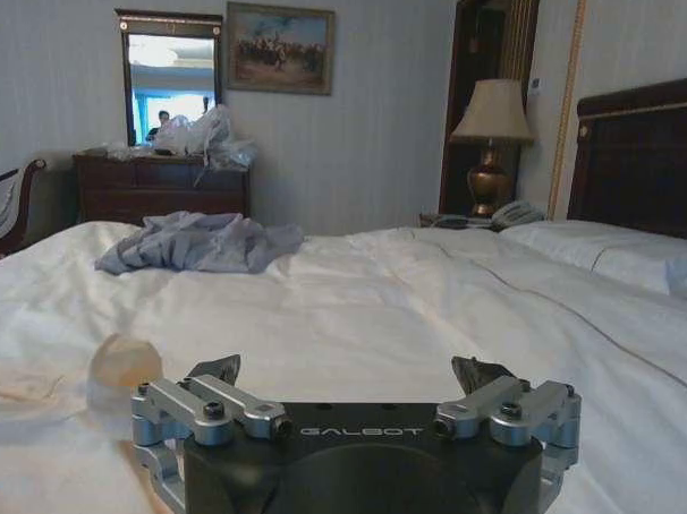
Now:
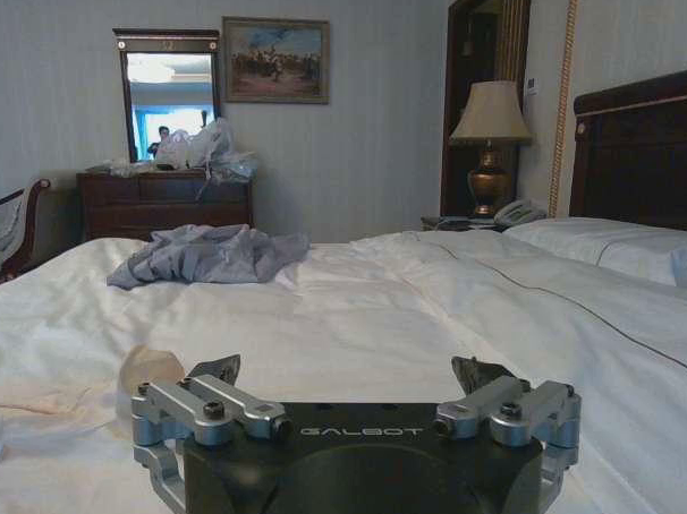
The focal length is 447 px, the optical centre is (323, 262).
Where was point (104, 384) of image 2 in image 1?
[79, 372]
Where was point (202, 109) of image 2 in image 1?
[203, 95]
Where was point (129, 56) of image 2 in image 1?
[131, 37]
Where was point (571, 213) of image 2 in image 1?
[569, 216]
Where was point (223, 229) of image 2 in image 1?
[216, 217]
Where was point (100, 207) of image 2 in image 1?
[95, 190]
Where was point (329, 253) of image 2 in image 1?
[323, 246]
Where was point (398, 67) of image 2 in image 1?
[403, 61]
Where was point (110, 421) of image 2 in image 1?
[82, 411]
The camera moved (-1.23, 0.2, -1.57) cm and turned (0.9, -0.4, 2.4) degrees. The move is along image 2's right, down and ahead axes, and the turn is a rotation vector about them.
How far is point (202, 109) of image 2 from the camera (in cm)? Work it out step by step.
In image 1: (203, 95)
Lens distortion: small
Without the rotation = (203, 95) rotated by (-0.9, 0.4, -2.4) degrees = (200, 108)
Parallax in x = 200 − 202 = -2 px, too small to triangulate
Depth ≈ 342.1 cm
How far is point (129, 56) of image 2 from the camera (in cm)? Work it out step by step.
In image 1: (131, 37)
Lens distortion: small
Without the rotation = (131, 37) rotated by (-0.9, 0.4, -2.4) degrees = (127, 54)
Parallax in x = 127 − 129 = -2 px, too small to triangulate
Depth ≈ 328.1 cm
